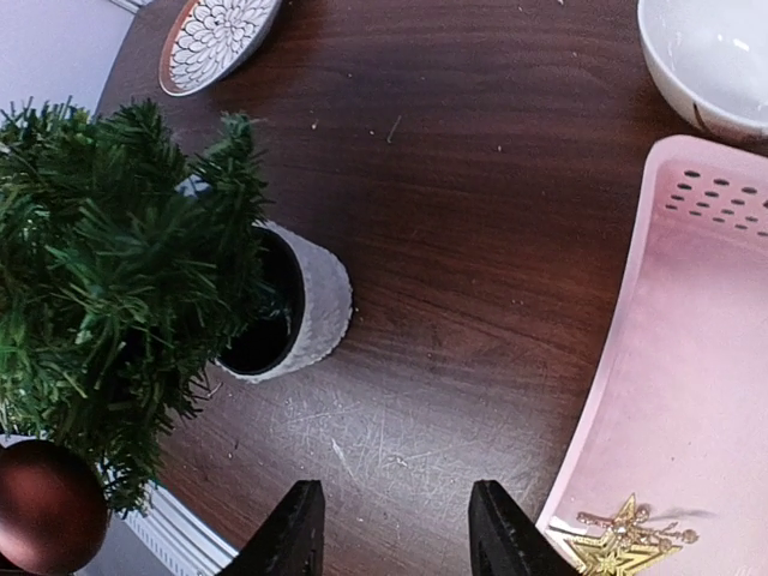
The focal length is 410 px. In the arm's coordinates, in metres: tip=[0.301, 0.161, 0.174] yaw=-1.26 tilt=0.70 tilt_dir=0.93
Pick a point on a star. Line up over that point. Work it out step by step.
Star: at (606, 555)
Where the gripper would land: (512, 405)
Offset right in the image ≈ 0.067 m
Offset up in the image ≈ -0.103 m
Image right, in the arm's axes = (cos(yaw), sin(yaw)) = (cos(-1.26), sin(-1.26)) = (0.306, -0.952)
Image up, in the arm's axes = (-sin(yaw), cos(yaw)) = (0.952, 0.306)
Move = offset right * image right + offset up * image up = 0.067 * (0.306, -0.952) + (-0.103) * (0.952, 0.306) = (-0.078, -0.095) m
New position = tip + move = (0.301, 0.161) + (-0.078, -0.095) = (0.223, 0.066) m
Length of the move = sqrt((-0.078)^2 + (-0.095)^2) = 0.123 m
Lined up already (within 0.02 m)? 0.123 >= 0.02, so no
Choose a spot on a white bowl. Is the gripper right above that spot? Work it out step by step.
White bowl: at (705, 47)
Where the gripper would land: (512, 405)
Offset right in the image ≈ 0.156 m
Offset up in the image ≈ 0.209 m
Image right, in the arm's axes = (cos(yaw), sin(yaw)) = (cos(-1.26), sin(-1.26)) = (0.306, -0.952)
Image up, in the arm's axes = (-sin(yaw), cos(yaw)) = (0.952, 0.306)
Move = offset right * image right + offset up * image up = 0.156 * (0.306, -0.952) + 0.209 * (0.952, 0.306) = (0.247, -0.085) m
New position = tip + move = (0.301, 0.161) + (0.247, -0.085) = (0.548, 0.076) m
Length of the move = sqrt(0.247^2 + (-0.085)^2) = 0.261 m
Lined up (within 0.02 m)? 0.261 >= 0.02, so no
